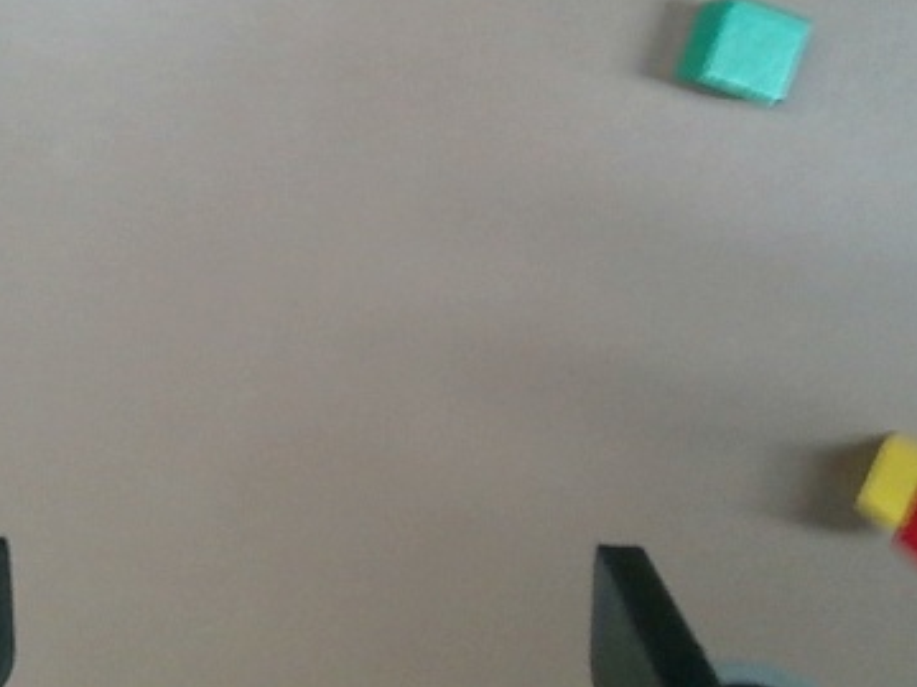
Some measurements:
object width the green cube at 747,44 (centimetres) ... 6.1
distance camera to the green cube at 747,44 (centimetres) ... 55.5
